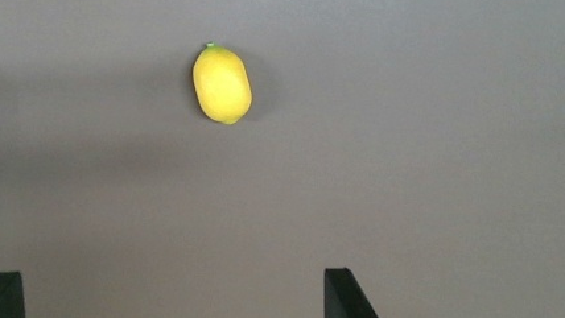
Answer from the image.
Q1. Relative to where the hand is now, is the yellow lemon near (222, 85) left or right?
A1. right

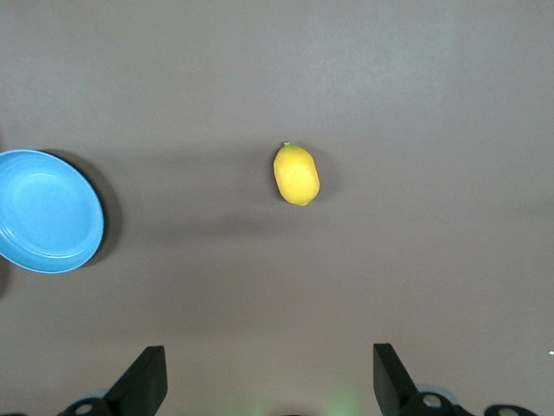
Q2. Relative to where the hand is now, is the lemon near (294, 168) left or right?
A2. right

